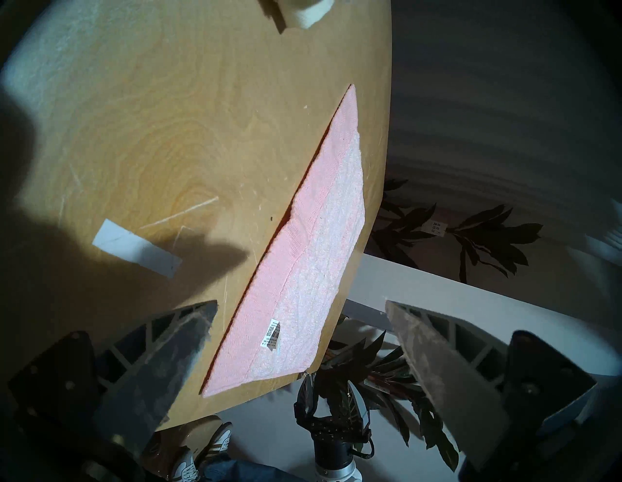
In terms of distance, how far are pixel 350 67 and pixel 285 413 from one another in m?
1.564

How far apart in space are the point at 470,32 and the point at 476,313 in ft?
3.274

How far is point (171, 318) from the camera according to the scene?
82 mm

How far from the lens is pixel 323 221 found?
283 mm

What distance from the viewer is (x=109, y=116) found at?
0.224ft

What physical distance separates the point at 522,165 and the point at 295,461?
1937 mm

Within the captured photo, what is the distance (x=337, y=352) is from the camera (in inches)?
43.53

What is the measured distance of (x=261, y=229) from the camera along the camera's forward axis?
0.178 m

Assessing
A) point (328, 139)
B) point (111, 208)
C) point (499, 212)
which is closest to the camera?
point (111, 208)

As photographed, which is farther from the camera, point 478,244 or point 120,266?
point 478,244

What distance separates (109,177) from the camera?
0.075 metres

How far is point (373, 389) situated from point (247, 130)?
46.70 inches

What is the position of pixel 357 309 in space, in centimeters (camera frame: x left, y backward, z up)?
(-23.0, -106.2, -32.0)

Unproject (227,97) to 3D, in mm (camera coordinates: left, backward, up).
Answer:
(40, -113, 72)

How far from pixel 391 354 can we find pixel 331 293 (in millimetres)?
933

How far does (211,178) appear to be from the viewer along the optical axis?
0.398 feet

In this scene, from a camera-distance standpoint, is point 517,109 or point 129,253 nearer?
point 129,253

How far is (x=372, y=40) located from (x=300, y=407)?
2.031 feet

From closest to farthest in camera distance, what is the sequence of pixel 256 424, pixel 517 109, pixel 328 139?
1. pixel 328 139
2. pixel 517 109
3. pixel 256 424

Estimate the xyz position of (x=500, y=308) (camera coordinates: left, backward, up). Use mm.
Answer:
(-724, -782, -257)

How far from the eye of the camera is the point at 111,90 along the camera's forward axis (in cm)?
6.5

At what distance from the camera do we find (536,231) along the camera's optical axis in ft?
3.218

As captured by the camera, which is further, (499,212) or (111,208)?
(499,212)
